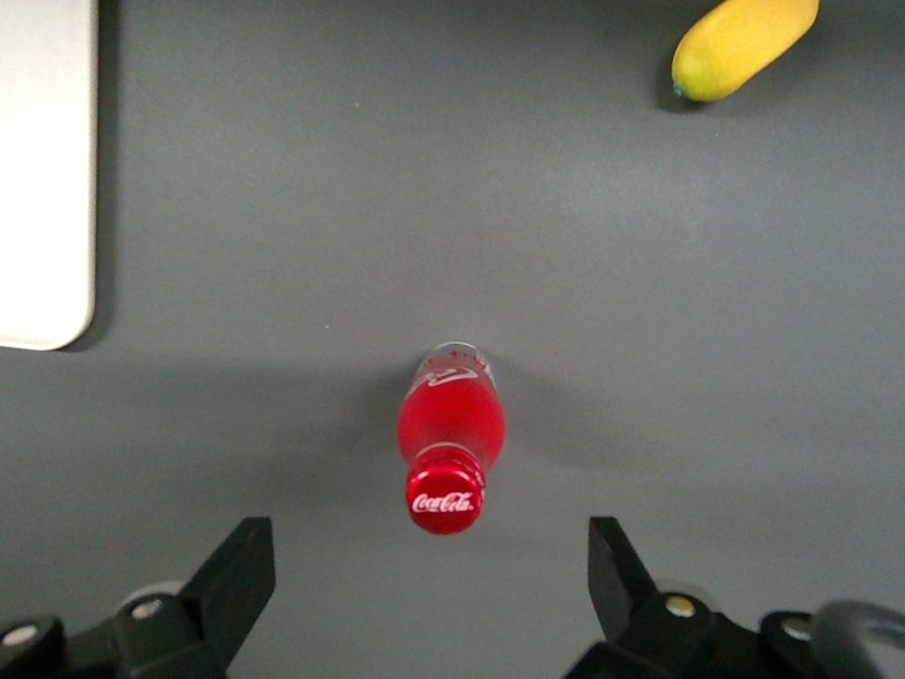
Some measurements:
remaining TCP advance to the bottle seen at [450, 427]? 5.7 cm
In the gripper's own coordinates, how far up or down is the bottle seen at [450, 427] from its approach axis? up by 1.2 cm
